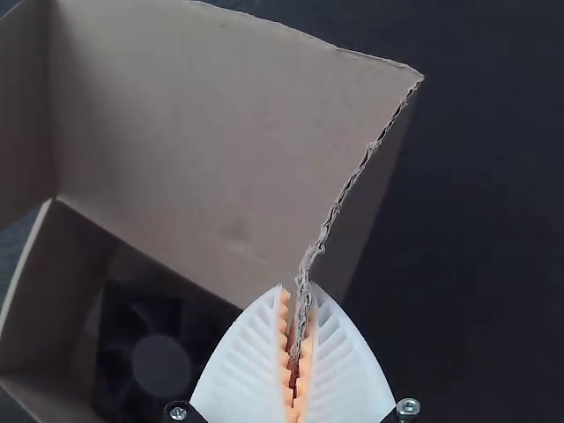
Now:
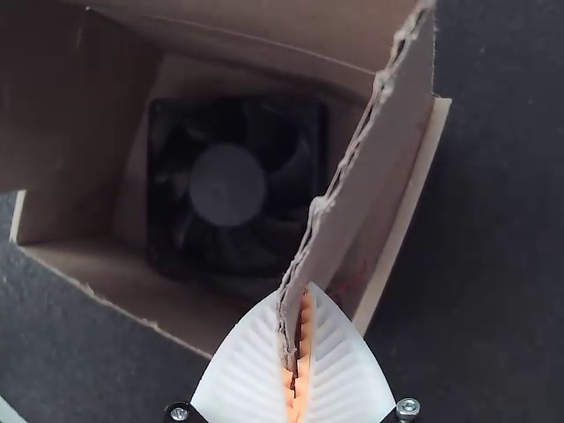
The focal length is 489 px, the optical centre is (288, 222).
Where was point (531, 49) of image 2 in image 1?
[448, 213]
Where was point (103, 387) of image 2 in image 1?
out of view
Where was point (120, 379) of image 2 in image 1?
out of view
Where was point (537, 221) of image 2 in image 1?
[447, 374]
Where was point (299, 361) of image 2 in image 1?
moved
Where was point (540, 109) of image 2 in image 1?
[453, 272]
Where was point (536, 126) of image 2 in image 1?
[448, 289]
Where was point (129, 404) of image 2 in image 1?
out of view
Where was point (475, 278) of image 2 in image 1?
out of view
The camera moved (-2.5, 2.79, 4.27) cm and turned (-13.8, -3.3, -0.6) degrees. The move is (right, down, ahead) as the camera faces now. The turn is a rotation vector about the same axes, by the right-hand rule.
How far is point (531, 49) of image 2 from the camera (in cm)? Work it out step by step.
Match in image 1: (448, 213)
Lens distortion: too large to triangulate
Depth ≈ 23.0 cm
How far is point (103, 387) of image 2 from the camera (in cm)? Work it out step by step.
Match in image 1: out of view, so can't triangulate
Depth ≈ 30.2 cm
